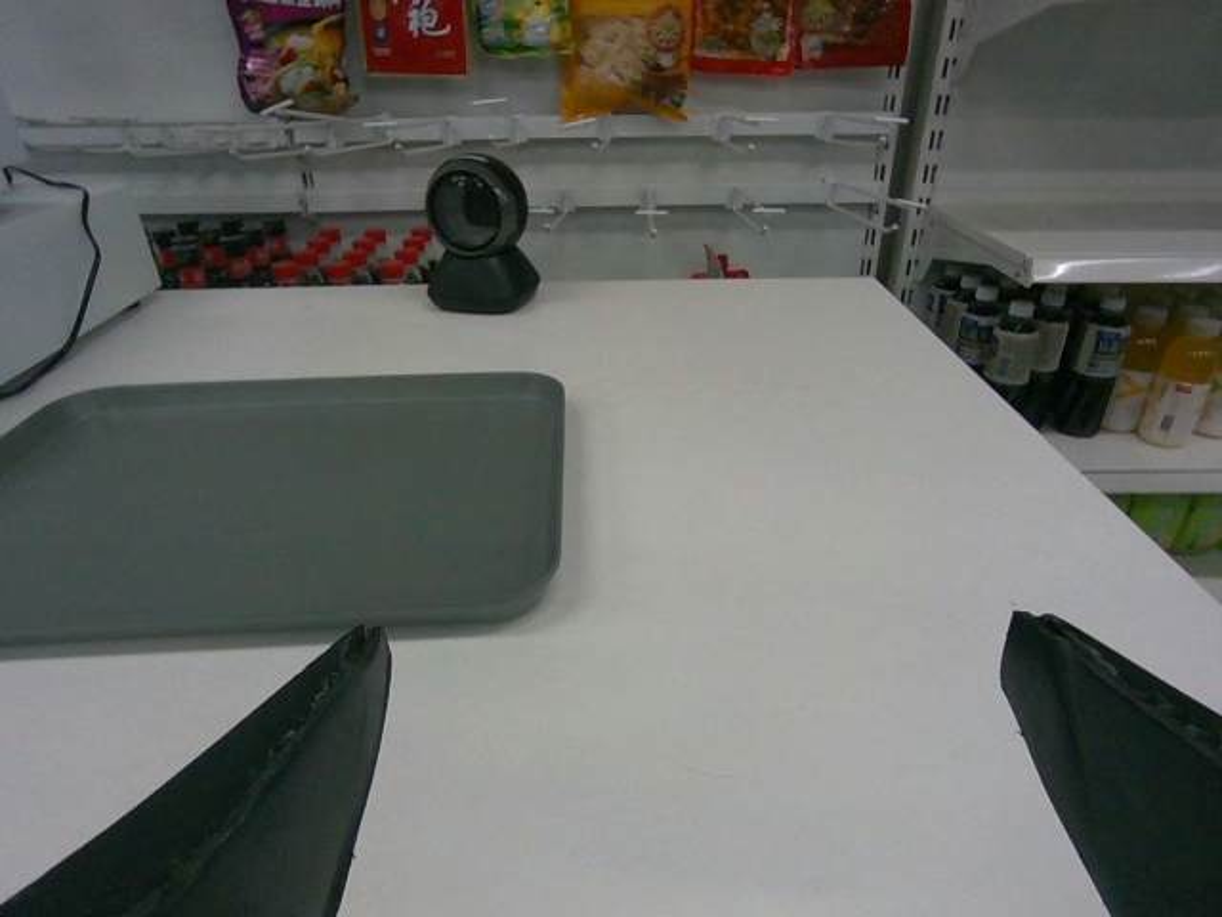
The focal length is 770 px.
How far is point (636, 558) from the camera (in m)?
0.395
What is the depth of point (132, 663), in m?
0.332
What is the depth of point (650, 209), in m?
1.224
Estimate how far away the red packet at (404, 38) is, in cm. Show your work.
Real size ≈ 14.5 cm
Edges: (363, 38), (464, 38)
Size in pixels = 464 − 363 = 101 px
Distance from the camera = focal length × real size ÷ size in pixels = 770 × 14.5 ÷ 101 = 110.5 cm
